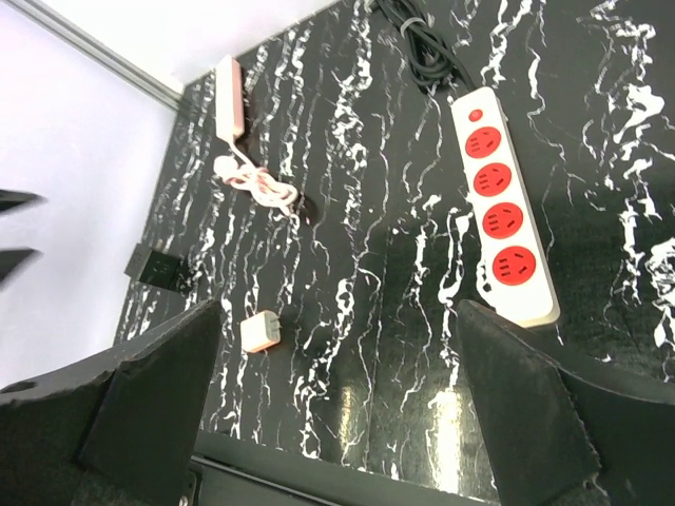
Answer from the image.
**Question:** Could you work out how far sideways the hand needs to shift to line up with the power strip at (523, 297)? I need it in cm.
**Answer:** Right: 15.4 cm

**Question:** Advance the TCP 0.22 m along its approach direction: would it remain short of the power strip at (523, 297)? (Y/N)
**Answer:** N

